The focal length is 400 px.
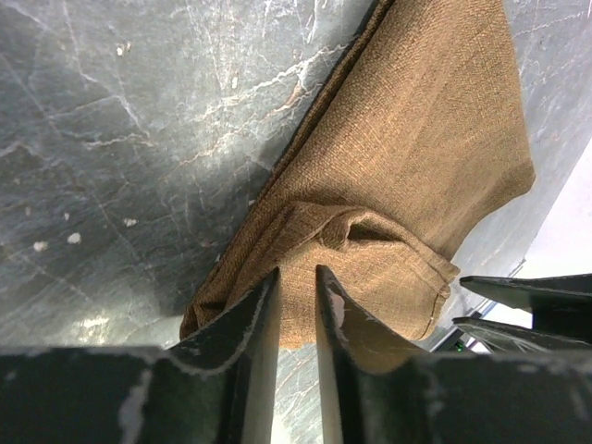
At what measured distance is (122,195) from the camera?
0.099m

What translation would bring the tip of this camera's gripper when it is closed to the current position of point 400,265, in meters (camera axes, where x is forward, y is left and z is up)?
(0.084, -0.061, -0.007)

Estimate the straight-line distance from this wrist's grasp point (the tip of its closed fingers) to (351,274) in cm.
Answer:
5.5

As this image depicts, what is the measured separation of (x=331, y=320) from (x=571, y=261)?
75.9cm

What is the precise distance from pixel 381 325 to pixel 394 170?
0.105 meters

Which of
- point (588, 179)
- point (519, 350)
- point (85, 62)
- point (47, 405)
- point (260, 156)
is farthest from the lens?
point (588, 179)

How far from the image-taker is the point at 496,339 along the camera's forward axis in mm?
258

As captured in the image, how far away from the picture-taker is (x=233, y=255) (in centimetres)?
13.7

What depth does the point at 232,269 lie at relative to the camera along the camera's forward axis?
0.138 metres

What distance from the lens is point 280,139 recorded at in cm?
12.8

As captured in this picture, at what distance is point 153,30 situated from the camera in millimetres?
85

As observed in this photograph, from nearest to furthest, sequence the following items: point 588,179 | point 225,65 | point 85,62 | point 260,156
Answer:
point 85,62
point 225,65
point 260,156
point 588,179

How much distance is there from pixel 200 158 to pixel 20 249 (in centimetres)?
4.7

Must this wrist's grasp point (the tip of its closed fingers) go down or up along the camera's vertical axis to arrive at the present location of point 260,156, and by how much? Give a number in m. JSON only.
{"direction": "up", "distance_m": 0.039}

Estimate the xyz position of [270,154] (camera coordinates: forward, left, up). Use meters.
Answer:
(0.128, 0.008, 0.021)

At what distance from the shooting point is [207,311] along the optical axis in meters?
0.137

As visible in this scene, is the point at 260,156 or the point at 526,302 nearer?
the point at 260,156

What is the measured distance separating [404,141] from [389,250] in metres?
0.061

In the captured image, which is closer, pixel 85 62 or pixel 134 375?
pixel 134 375

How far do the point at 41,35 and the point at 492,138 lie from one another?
232 mm

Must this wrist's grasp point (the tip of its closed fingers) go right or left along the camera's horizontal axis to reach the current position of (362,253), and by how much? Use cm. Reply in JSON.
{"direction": "right", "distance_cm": 3.1}

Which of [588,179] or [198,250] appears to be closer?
[198,250]

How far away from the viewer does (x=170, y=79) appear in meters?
0.093

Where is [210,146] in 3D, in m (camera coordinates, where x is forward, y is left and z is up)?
(0.110, 0.024, 0.021)

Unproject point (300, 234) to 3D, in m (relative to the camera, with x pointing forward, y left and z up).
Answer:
(0.141, -0.001, -0.004)

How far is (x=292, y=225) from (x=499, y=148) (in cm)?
17.8

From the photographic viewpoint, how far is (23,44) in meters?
0.071
